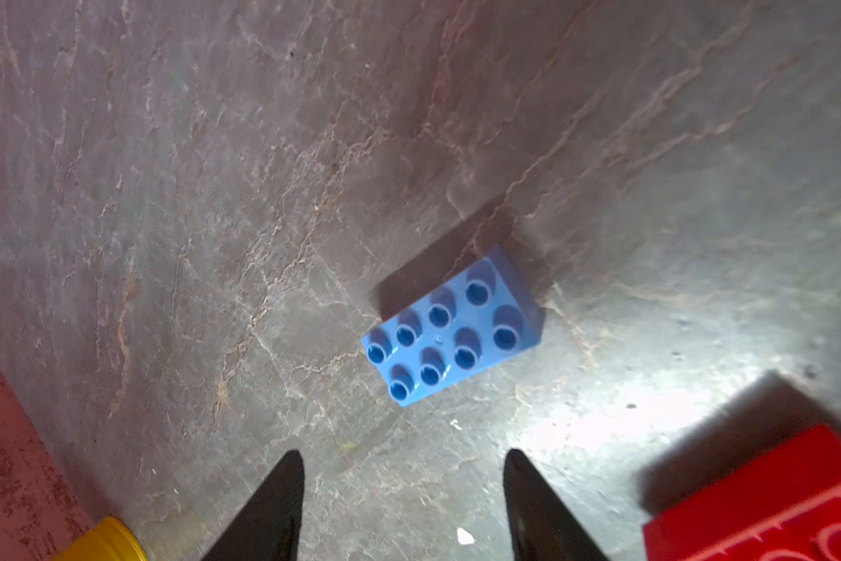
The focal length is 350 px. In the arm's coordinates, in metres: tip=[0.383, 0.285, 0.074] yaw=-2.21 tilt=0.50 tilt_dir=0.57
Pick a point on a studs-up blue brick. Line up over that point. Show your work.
Studs-up blue brick: at (464, 328)
Spot straight below the gripper: (456, 390)
Gap right in the image ≈ 0.001 m
Gap up in the image ≈ 0.023 m
Image right, in the arm's axes = (cos(yaw), sin(yaw)) = (cos(-2.21), sin(-2.21)) = (-0.597, -0.803)
Image up, in the arm's axes = (-sin(yaw), cos(yaw)) = (0.803, -0.597)
Move = gap right × image right + gap up × image up = 0.001 × (-0.597, -0.803) + 0.023 × (0.803, -0.597) = (0.018, -0.015) m
New position = tip + move = (0.383, 0.285) + (0.018, -0.015) = (0.401, 0.270) m
Length of the move = √(0.018² + (-0.015)²) = 0.023 m
Lined up before the move (within 0.02 m)? 0.023 ≥ 0.02, so no
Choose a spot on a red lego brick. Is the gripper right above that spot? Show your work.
Red lego brick: at (801, 524)
Spot straight below the gripper: (456, 390)
Gap right in the image ≈ 0.097 m
Gap up in the image ≈ -0.014 m
Image right, in the arm's axes = (cos(yaw), sin(yaw)) = (cos(-2.21), sin(-2.21)) = (-0.597, -0.803)
Image up, in the arm's axes = (-sin(yaw), cos(yaw)) = (0.803, -0.597)
Move = gap right × image right + gap up × image up = 0.097 × (-0.597, -0.803) + (-0.014) × (0.803, -0.597) = (-0.069, -0.070) m
New position = tip + move = (0.383, 0.285) + (-0.069, -0.070) = (0.314, 0.215) m
Length of the move = √((-0.069)² + (-0.070)²) = 0.098 m
Lined up (within 0.02 m)? 0.098 ≥ 0.02, so no
